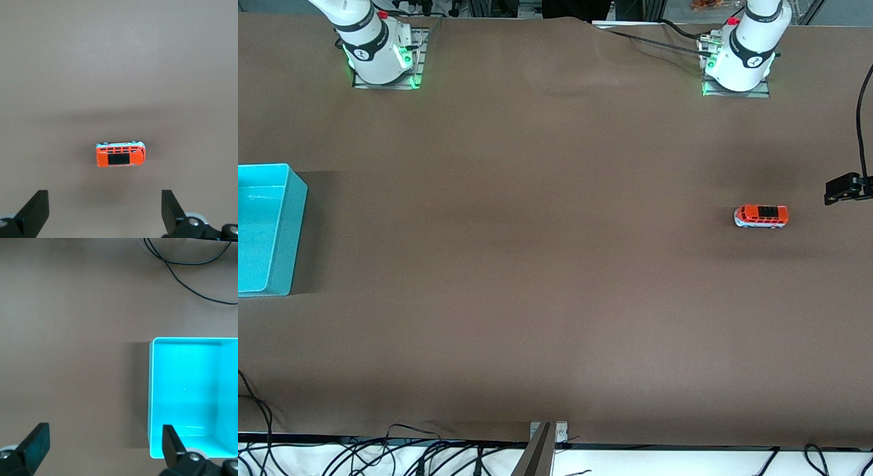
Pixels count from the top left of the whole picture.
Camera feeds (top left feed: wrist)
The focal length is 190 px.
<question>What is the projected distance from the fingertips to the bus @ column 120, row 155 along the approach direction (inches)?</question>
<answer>Still 11.1 in.</answer>
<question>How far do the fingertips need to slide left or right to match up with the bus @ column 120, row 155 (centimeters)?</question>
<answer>1.6 cm right, approximately.</answer>
